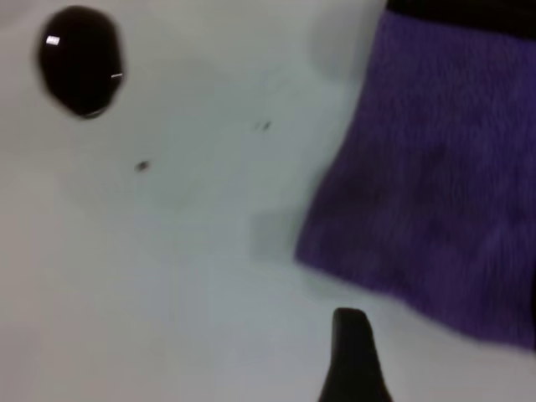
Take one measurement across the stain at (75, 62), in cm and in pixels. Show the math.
True size ≈ 3.6 cm
Endpoints: (39, 68), (120, 56)
Size in pixels = √((120 − 39)² + (68 − 56)²) = 82 px
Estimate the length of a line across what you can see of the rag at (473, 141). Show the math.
True size ≈ 10.9 cm
Endpoints: (411, 306), (514, 35)
Size in pixels = √((514 − 411)² + (306 − 35)²) = 290 px
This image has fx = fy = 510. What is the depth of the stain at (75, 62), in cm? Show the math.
Depth = focal length × true size / size in pixels = 510 × 3.6 / 82 = 22.4 cm
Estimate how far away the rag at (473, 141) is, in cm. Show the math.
Depth = focal length × true size / size in pixels = 510 × 10.9 / 290 = 19.2 cm
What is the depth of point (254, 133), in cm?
21.6
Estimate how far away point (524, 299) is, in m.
0.195
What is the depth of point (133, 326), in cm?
23.7
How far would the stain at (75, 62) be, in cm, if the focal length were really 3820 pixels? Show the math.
Depth = focal length × true size / size in pixels = 3820 × 3.6 / 82 = 167.7 cm
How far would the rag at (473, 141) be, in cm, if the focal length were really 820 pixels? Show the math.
Depth = focal length × true size / size in pixels = 820 × 10.9 / 290 = 30.8 cm
